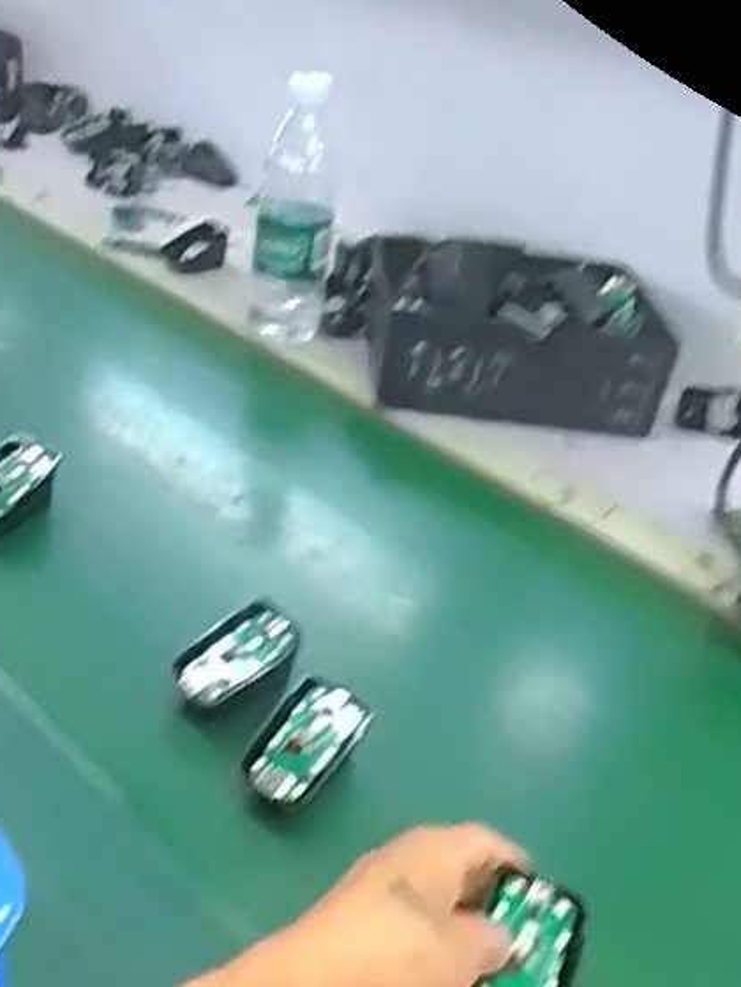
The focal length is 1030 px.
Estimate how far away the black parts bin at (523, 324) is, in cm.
89.4
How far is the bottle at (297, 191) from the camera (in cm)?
92.0
